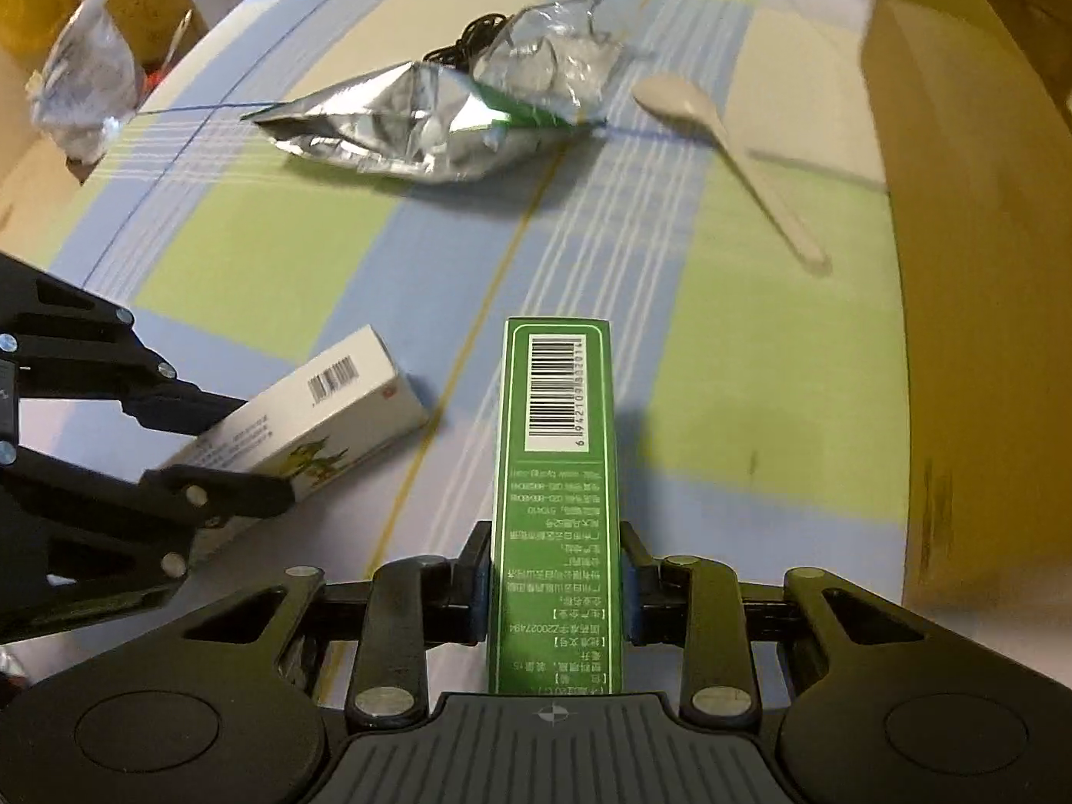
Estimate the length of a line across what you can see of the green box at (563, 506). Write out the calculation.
Real span ≈ 2.5 cm
Endpoints: (495, 506), (617, 506)
Span in the image = 617 - 495 = 122 px
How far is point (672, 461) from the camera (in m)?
0.202
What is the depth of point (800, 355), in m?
0.214
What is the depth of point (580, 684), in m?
0.104
